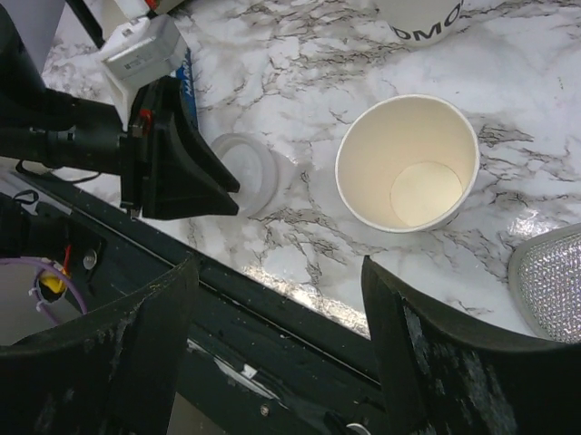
Project the centers of the white plastic lid and the takeout coffee cup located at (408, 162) onto the image's horizontal axis. Which end of the resulting interval, left or right, comes from the white plastic lid?
Answer:
left
If only the right half of the picture were blacked out, would the takeout coffee cup be mostly blacked out too?
Answer:
yes
